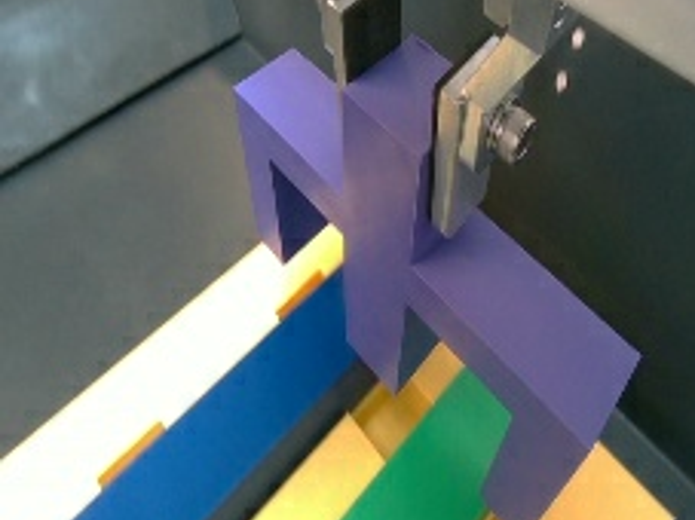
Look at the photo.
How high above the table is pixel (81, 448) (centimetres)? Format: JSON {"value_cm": 5.3}
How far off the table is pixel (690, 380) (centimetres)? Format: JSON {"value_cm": 3.9}
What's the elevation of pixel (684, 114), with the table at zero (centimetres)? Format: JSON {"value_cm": 12.9}
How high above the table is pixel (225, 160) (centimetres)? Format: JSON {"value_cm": 0.0}
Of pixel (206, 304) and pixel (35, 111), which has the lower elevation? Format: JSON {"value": "pixel (35, 111)"}
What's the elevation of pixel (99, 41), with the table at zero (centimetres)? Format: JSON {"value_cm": 3.4}
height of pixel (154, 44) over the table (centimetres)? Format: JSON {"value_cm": 2.2}
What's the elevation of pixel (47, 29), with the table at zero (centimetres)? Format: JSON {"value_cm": 4.9}
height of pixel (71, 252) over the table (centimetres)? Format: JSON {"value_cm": 0.0}
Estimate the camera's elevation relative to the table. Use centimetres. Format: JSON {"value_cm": 27.1}
